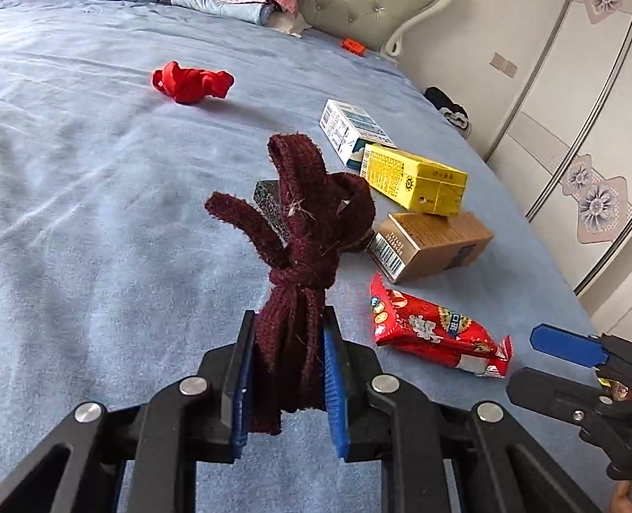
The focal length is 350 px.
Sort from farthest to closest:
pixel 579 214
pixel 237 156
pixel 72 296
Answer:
1. pixel 579 214
2. pixel 237 156
3. pixel 72 296

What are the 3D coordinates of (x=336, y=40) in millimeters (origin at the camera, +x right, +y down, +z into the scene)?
(118, -1030, 1435)

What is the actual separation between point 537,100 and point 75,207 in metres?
2.325

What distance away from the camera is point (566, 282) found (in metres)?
0.422

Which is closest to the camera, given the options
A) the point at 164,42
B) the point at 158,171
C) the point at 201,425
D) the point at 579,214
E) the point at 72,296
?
the point at 201,425

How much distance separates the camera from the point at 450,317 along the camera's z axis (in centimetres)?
19.6

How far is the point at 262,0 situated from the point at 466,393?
1445 mm

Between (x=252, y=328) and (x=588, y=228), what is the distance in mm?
1735

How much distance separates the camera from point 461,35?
63.48 inches

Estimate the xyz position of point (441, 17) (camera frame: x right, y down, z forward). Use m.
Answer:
(0.755, -1.343, 1.547)

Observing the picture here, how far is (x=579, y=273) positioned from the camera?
1.258 meters

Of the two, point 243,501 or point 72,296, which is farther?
point 72,296

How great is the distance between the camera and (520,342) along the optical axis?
253 millimetres

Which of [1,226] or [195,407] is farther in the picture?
[1,226]

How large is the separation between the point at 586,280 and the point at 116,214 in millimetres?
1689

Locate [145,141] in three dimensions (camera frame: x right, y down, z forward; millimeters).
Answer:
(-145, -98, 261)

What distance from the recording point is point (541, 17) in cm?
144.7

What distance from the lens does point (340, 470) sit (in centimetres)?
13.0

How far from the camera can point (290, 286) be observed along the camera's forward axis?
11.5 centimetres

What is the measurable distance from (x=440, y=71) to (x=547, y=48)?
80.8 centimetres

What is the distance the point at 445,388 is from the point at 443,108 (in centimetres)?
178.7

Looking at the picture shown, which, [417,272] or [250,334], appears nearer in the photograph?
[250,334]

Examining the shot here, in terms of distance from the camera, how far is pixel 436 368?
19.5 centimetres
